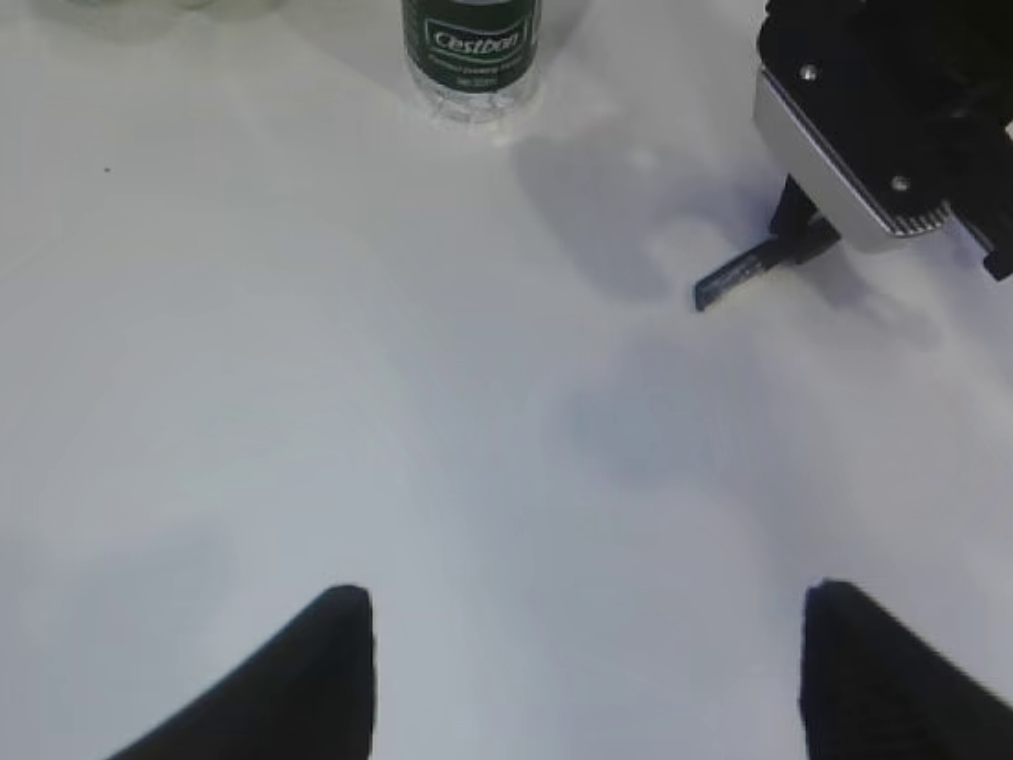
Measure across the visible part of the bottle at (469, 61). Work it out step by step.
True span: about 5.3 cm
Edges: (410, 61), (533, 61)
Apparent span = 533 - 410 = 123 px
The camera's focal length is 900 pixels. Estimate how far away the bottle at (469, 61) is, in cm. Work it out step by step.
Depth = focal length * true span / apparent span = 900 * 5.3 / 123 = 38.8 cm
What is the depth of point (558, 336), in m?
0.394
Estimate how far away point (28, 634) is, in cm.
33.5
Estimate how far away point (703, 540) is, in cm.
37.2
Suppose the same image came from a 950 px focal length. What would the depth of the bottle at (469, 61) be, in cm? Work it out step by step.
Depth = focal length * true span / apparent span = 950 * 5.3 / 123 = 40.9 cm
